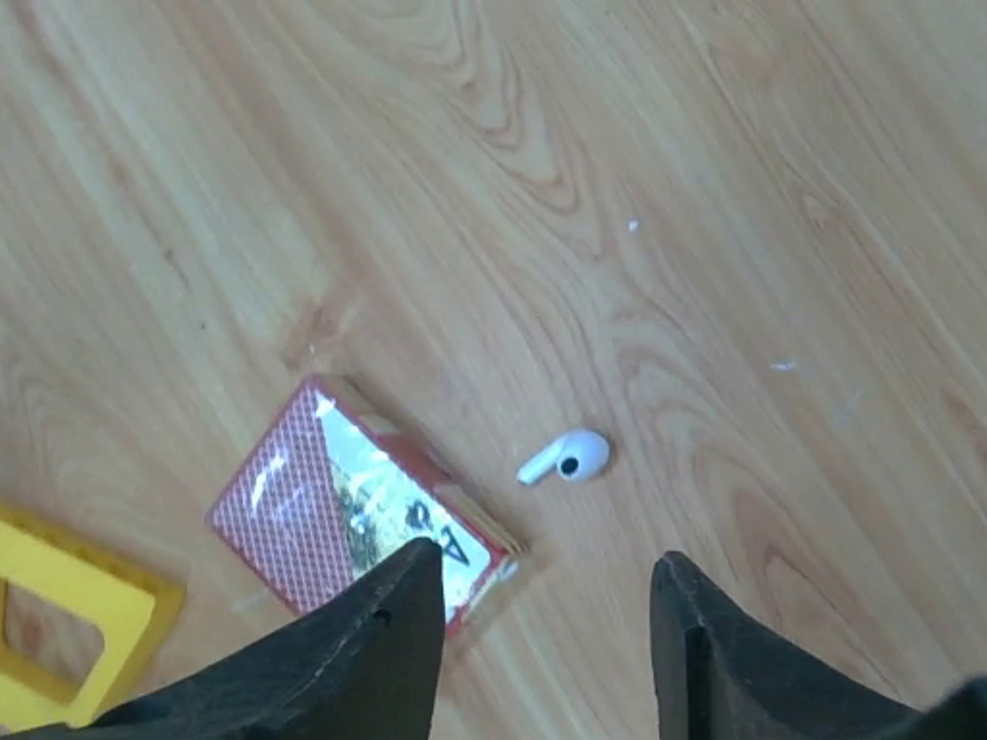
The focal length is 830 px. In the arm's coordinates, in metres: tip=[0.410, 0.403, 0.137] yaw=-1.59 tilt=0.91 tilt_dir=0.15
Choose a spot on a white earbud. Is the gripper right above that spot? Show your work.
White earbud: pixel (571, 457)
Going straight down, the gripper lands at: (643, 521)
Gap right in the image ≈ -0.022 m
Gap up in the image ≈ 0.021 m
Image right, in the arm's axes = (cos(yaw), sin(yaw)) = (cos(-1.59), sin(-1.59)) = (-0.019, -1.000)
Image up, in the arm's axes = (-sin(yaw), cos(yaw)) = (1.000, -0.019)
Move = gap right × image right + gap up × image up = -0.022 × (-0.019, -1.000) + 0.021 × (1.000, -0.019) = (0.021, 0.022) m
New position = tip + move = (0.410, 0.403) + (0.021, 0.022) = (0.431, 0.425) m
Distance to move = √(0.021² + 0.022²) = 0.030 m
Lined up (within 0.02 m)? 0.030 ≥ 0.02, so no
